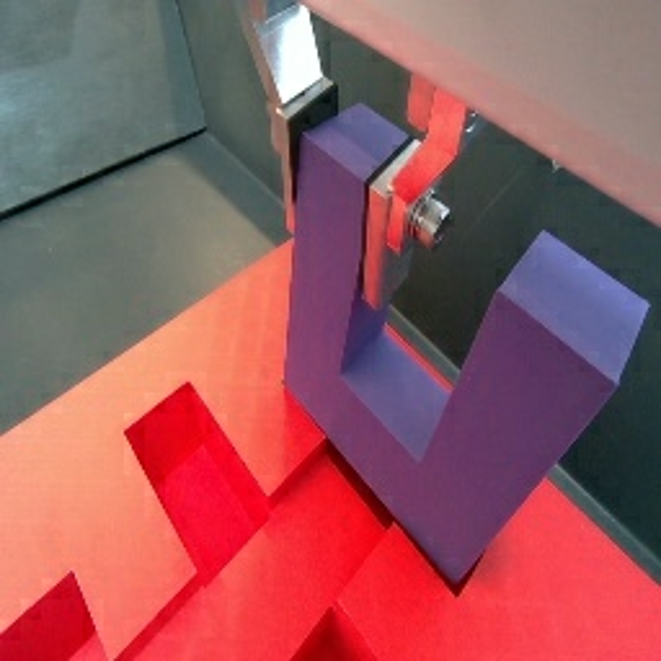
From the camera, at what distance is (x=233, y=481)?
0.668 feet

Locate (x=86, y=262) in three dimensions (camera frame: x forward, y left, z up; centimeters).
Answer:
(31.0, 18.4, 4.0)

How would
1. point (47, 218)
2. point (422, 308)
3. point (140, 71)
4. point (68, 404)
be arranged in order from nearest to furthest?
point (68, 404), point (422, 308), point (47, 218), point (140, 71)

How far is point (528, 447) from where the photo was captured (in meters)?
0.110

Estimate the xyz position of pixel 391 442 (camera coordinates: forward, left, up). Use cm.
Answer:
(15.4, -2.6, -3.2)

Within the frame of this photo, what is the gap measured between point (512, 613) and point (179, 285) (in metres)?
0.259

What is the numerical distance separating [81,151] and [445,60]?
0.384 metres

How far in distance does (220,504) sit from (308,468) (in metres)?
0.058

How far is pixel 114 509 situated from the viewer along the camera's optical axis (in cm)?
16.1

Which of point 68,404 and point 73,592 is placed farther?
point 68,404

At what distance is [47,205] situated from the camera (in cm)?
34.2

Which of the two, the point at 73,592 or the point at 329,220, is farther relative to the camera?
the point at 73,592

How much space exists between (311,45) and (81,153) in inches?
12.66

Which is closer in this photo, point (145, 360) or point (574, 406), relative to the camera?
point (574, 406)

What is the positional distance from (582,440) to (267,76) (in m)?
0.230

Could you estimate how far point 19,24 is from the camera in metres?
0.343

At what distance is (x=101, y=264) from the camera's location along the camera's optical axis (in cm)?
30.9

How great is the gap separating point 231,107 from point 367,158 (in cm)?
31.1

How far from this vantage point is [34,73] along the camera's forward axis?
0.346m

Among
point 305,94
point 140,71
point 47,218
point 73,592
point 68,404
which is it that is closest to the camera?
point 305,94

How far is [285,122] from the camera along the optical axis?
125mm

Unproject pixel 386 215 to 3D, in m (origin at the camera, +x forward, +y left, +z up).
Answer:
(0.116, -0.018, 0.025)

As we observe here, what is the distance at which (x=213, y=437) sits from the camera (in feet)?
0.663
